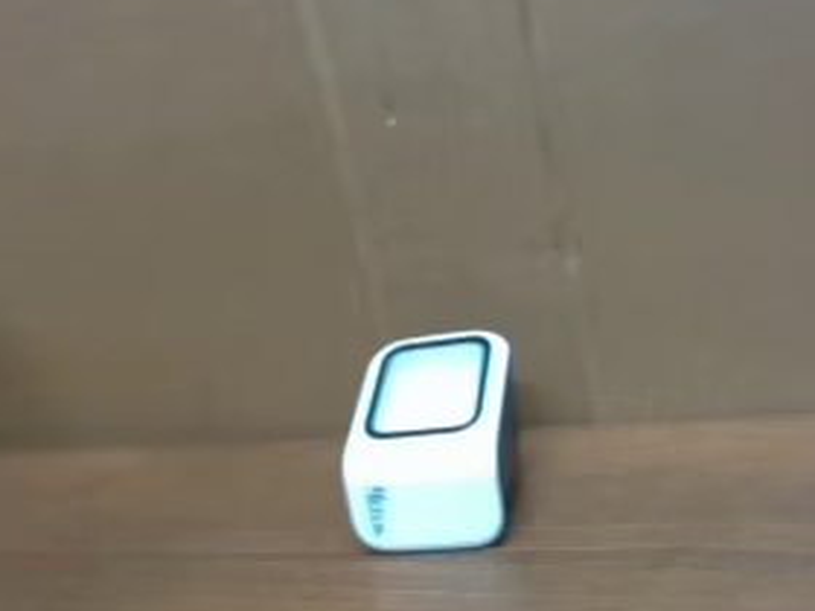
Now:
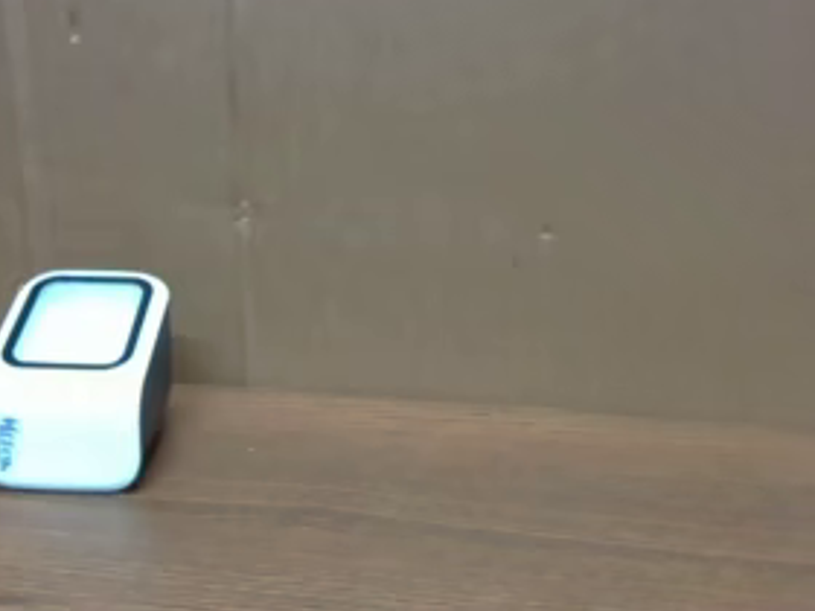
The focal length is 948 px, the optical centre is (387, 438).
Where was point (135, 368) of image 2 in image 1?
[486, 425]
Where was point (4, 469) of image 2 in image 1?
[379, 535]
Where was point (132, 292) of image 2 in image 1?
[474, 351]
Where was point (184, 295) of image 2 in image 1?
[522, 344]
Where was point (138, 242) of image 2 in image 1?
[472, 298]
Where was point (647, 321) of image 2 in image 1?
out of view
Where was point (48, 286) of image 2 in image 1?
[396, 356]
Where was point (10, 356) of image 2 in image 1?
[371, 429]
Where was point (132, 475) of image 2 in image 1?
[497, 530]
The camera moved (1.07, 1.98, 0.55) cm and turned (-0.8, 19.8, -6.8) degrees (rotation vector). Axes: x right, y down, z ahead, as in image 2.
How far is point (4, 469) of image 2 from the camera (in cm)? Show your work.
In image 1: (379, 535)
Lens distortion: small
Corrected for the turn = (379, 535) rotated by (0.8, -19.8, 6.8) degrees = (26, 505)
Disparity in y = 505 - 469 = 36 px
Pixels from centre = 505 - 438 = 67 px
Depth = (focal length * move down - pixels from centre * move ahead) / disparity = (948 * 1.98 - 67 * 0.55) / 36 = (1877.04 - 36.85) / 36 = 1840.19 / 36 = 51.1 cm
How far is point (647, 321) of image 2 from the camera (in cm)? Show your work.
In image 1: out of view, so can't triangulate
Depth by eye: about 59.7 cm
